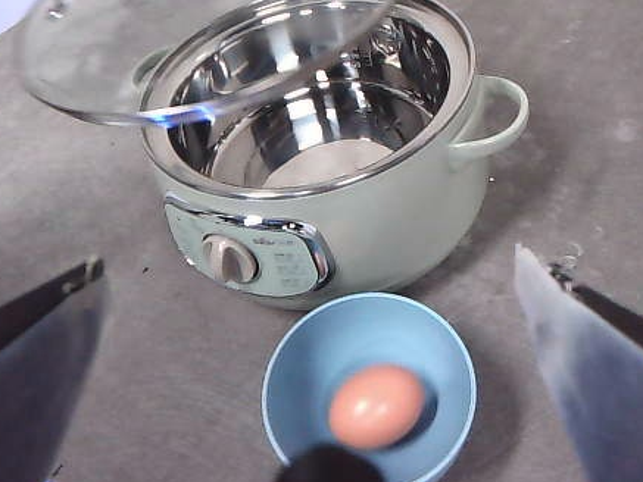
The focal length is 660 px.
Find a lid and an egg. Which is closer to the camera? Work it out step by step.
Lid: pixel (112, 28), depth ≈ 44.6 cm
Egg: pixel (377, 406), depth ≈ 37.7 cm
Compare the depths: 37.7 < 44.6
Answer: egg
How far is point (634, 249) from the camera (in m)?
0.466
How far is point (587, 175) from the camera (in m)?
0.522
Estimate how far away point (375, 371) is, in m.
0.400
